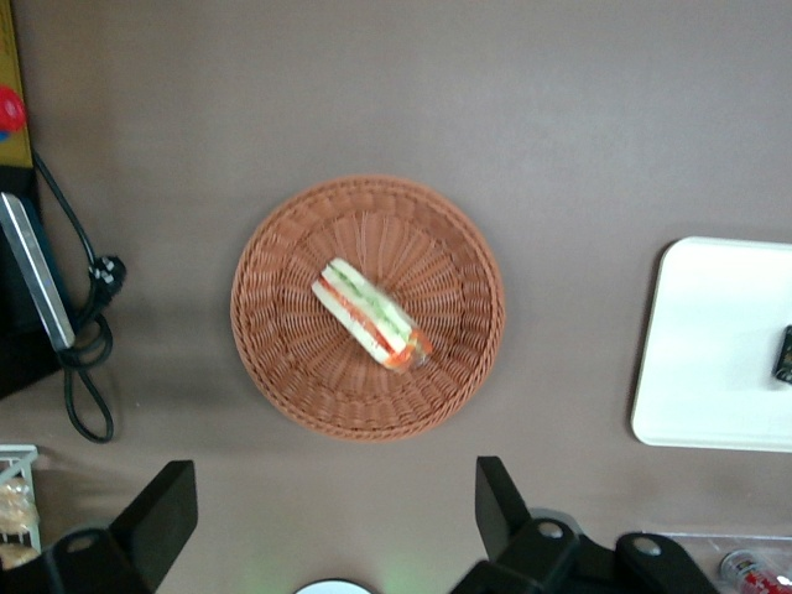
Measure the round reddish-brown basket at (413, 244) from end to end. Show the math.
Real size: about 29.2 cm
Edges: (232, 308), (504, 308)
Size in the image = 504 - 232 = 272 px
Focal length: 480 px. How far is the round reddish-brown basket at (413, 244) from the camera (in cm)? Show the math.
Distance = focal length * real size / size in the image = 480 * 29.2 / 272 = 51.5 cm
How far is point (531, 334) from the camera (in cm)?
58.7
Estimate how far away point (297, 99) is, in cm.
52.3
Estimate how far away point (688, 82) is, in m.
0.536
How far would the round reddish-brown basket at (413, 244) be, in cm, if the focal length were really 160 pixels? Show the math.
Distance = focal length * real size / size in the image = 160 * 29.2 / 272 = 17.2 cm
